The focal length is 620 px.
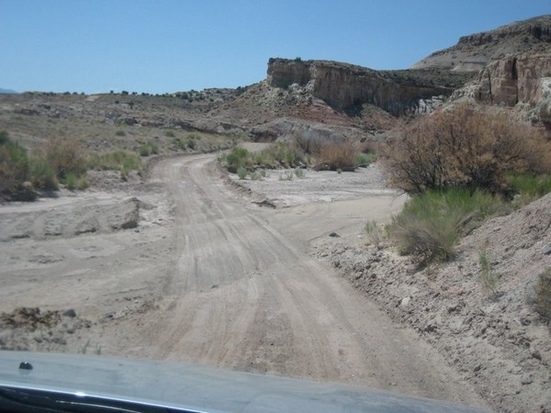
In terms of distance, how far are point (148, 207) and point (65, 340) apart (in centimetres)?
1307

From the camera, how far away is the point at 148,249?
14180 mm

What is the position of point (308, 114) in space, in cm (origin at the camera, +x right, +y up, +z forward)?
(384, 1086, 7306)

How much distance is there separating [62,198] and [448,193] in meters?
13.4

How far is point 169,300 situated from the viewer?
10039mm

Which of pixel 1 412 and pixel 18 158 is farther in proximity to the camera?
pixel 18 158

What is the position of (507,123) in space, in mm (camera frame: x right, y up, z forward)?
(5663, 2030, 15164)

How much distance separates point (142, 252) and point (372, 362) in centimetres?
759

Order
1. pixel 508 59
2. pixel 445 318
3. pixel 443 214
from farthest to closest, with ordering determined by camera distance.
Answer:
1. pixel 508 59
2. pixel 443 214
3. pixel 445 318

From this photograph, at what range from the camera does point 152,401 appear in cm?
328

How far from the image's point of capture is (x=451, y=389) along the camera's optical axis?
6484mm

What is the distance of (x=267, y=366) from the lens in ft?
23.6

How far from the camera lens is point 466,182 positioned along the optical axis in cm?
1456

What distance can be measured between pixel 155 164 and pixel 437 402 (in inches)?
1360

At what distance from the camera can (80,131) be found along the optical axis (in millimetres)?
51031

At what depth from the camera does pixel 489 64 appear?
28688 mm

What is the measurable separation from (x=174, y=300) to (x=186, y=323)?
1.30 m

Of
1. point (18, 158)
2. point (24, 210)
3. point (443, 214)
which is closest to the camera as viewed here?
point (443, 214)

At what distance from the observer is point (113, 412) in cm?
318

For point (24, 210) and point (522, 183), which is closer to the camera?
point (522, 183)

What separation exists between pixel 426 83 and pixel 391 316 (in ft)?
240

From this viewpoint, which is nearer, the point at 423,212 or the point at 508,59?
the point at 423,212

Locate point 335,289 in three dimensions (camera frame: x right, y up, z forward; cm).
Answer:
(106, -146, 1092)
